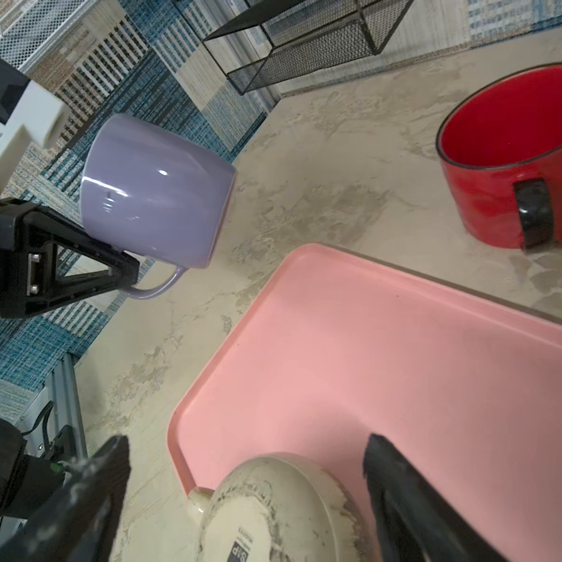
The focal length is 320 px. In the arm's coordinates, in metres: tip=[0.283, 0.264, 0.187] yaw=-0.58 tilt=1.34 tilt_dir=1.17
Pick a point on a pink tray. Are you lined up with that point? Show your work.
Pink tray: pixel (547, 426)
Where the gripper would land if it went straight down: (412, 542)
Error right in the picture ~ 0.091 m
Error up in the picture ~ 0.039 m
Picture right, in the arm's axes = (cos(yaw), sin(yaw)) = (cos(-0.58), sin(-0.58)) = (0.836, -0.548)
Picture up, in the arm's axes = (-sin(yaw), cos(yaw)) = (0.548, 0.836)
Move = error right * picture right + error up * picture up = 0.091 * (0.836, -0.548) + 0.039 * (0.548, 0.836) = (0.097, -0.017) m
New position = tip + move = (0.283, 0.264) + (0.097, -0.017) = (0.380, 0.247) m
Distance to move = sqrt(0.097**2 + (-0.017)**2) = 0.098 m
Lined up (within 0.02 m)? 0.098 >= 0.02, so no
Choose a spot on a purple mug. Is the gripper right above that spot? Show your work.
Purple mug: pixel (157, 184)
Where the gripper would land if it went straight down: (412, 542)
Error right in the picture ~ -0.040 m
Error up in the picture ~ 0.146 m
Picture right, in the arm's axes = (cos(yaw), sin(yaw)) = (cos(-0.58), sin(-0.58)) = (0.836, -0.548)
Picture up, in the arm's axes = (-sin(yaw), cos(yaw)) = (0.548, 0.836)
Move = error right * picture right + error up * picture up = -0.040 * (0.836, -0.548) + 0.146 * (0.548, 0.836) = (0.047, 0.144) m
New position = tip + move = (0.283, 0.264) + (0.047, 0.144) = (0.330, 0.408) m
Distance to move = sqrt(0.047**2 + 0.144**2) = 0.151 m
Lined up (within 0.02 m)? 0.151 >= 0.02, so no
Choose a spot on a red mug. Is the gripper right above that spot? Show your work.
Red mug: pixel (522, 139)
Where the gripper would land if it went straight down: (412, 542)
Error right in the picture ~ 0.178 m
Error up in the picture ~ 0.209 m
Picture right, in the arm's axes = (cos(yaw), sin(yaw)) = (cos(-0.58), sin(-0.58)) = (0.836, -0.548)
Picture up, in the arm's axes = (-sin(yaw), cos(yaw)) = (0.548, 0.836)
Move = error right * picture right + error up * picture up = 0.178 * (0.836, -0.548) + 0.209 * (0.548, 0.836) = (0.263, 0.077) m
New position = tip + move = (0.283, 0.264) + (0.263, 0.077) = (0.546, 0.341) m
Distance to move = sqrt(0.263**2 + 0.077**2) = 0.274 m
Lined up (within 0.02 m)? 0.274 >= 0.02, so no
